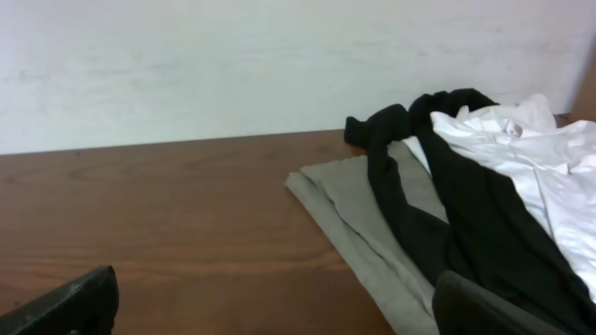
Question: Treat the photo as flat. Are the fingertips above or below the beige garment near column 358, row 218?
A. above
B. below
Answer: B. below

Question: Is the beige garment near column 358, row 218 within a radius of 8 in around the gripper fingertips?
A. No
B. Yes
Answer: A. No

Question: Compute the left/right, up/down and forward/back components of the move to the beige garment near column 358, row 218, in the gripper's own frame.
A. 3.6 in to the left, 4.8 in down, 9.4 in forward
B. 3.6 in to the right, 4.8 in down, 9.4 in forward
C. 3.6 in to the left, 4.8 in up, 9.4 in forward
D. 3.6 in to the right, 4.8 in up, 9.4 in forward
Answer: B. 3.6 in to the right, 4.8 in down, 9.4 in forward

